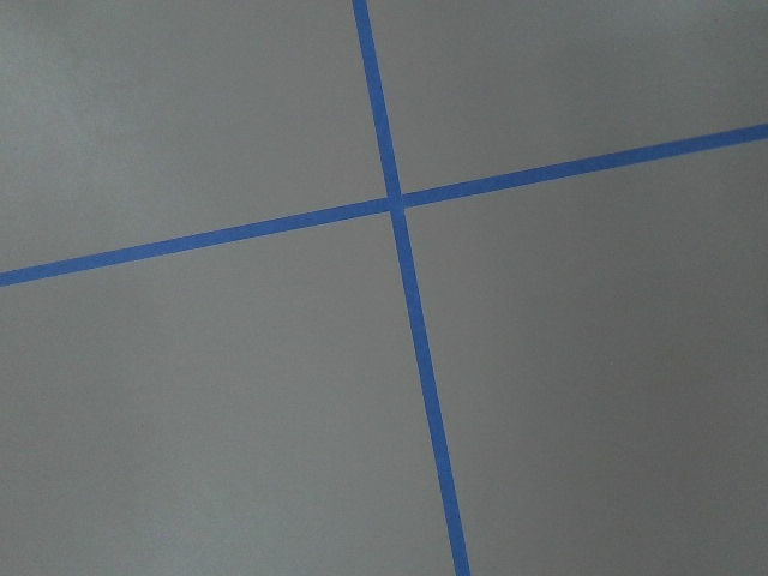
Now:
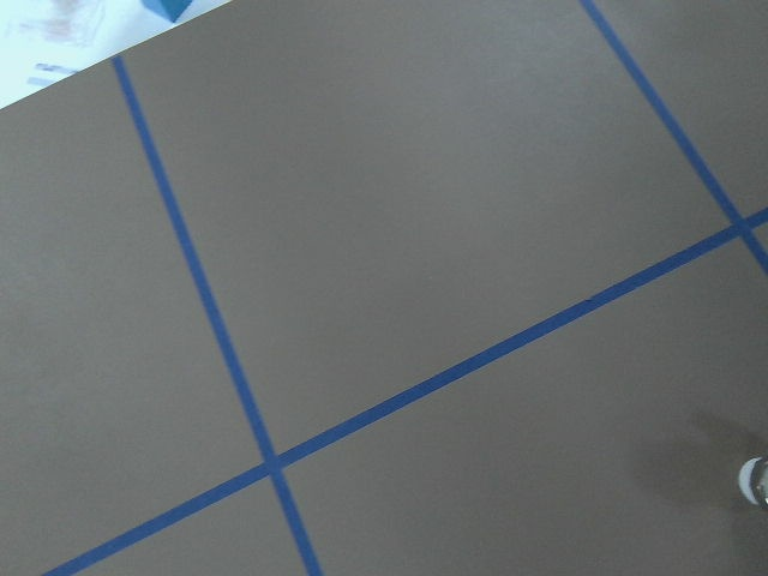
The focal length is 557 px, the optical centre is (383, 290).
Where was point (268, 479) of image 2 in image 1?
[387, 214]
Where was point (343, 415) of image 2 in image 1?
[481, 173]
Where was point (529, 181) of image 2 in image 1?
out of view
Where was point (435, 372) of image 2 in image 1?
[590, 154]
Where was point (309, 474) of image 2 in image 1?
[430, 221]
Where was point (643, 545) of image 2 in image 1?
[747, 379]
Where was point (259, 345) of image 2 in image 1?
[410, 75]
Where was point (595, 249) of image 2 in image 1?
out of view
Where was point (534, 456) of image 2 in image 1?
[667, 266]
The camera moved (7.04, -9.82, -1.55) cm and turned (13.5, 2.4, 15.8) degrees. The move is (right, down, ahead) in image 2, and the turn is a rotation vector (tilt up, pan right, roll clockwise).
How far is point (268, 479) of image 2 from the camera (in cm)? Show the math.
Same point in image 1: (387, 214)
Lens distortion: small
Without the rotation = (387, 214) rotated by (-13.5, -2.4, -15.8) degrees = (361, 349)
Parallax in y = 349 - 479 = -130 px
Pixels from centre = 349 - 290 = 59 px
Depth = (focal length * move down - pixels from centre * move ahead) / parallax = (557 * (-9.82) - 59 * (-1.55)) / (-130) = (-5469.74 - (-91.45)) / (-130) = -5378.29 / (-130) = 41.4 cm
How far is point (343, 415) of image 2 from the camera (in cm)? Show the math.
Same point in image 1: (481, 173)
Lens distortion: small
Without the rotation = (481, 173) rotated by (-13.5, -2.4, -15.8) degrees = (438, 286)
Parallax in y = 286 - 415 = -129 px
Pixels from centre = 286 - 290 = -4 px
Depth = (focal length * move down - pixels from centre * move ahead) / parallax = (557 * (-9.82) - (-4) * (-1.55)) / (-129) = (-5469.74 - 6.2) / (-129) = -5475.94 / (-129) = 42.4 cm
